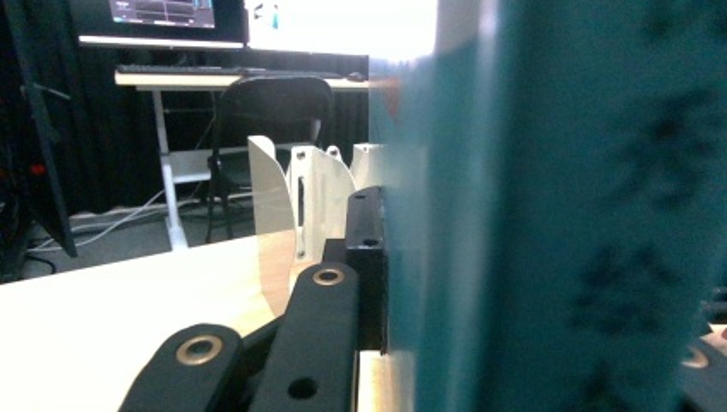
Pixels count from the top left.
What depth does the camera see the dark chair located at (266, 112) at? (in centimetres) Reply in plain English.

From the lens, the dark chair located at (266, 112) is about 125.5 cm away.

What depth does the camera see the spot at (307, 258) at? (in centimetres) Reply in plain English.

From the lens, the spot at (307, 258) is about 42.7 cm away.

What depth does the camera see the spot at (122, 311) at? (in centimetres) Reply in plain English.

From the lens, the spot at (122, 311) is about 36.6 cm away.

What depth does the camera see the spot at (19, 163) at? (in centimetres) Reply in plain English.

From the lens, the spot at (19, 163) is about 148.0 cm away.

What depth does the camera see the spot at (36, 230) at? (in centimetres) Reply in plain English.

From the lens, the spot at (36, 230) is about 158.6 cm away.

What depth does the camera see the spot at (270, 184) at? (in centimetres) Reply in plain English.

From the lens, the spot at (270, 184) is about 29.8 cm away.

